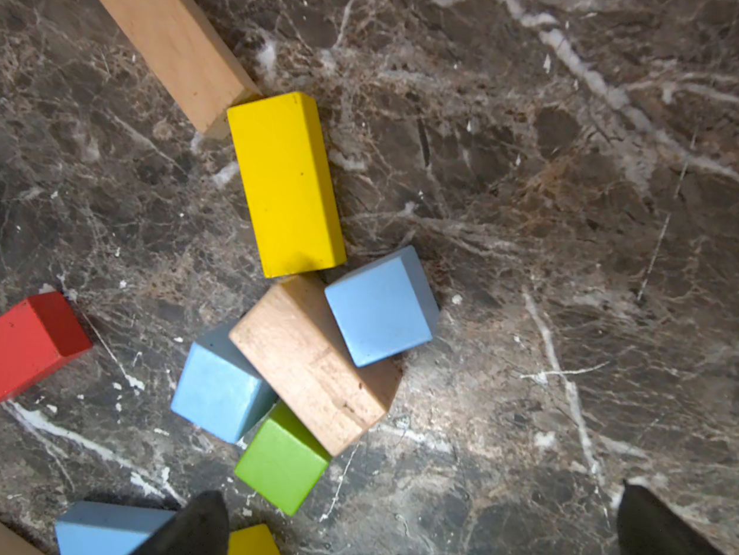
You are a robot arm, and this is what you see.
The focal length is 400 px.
is the yellow block at pixel 276,126 narrow enough for a gripper opening of 1 centimeter?
Answer: No
Moving the blue cube at pixel 224,397 horizontally to reach the blue block at pixel 382,301: right or left?
Answer: Right
What should the robot do to move the yellow block at pixel 276,126 to where the blue block at pixel 382,301 is? Give the distances along the camera's left/right, up/down and forward/back. Give it in centimeters. A rough figure will do.
Answer: 4 centimeters to the right, then 6 centimeters down, then 1 centimeter back
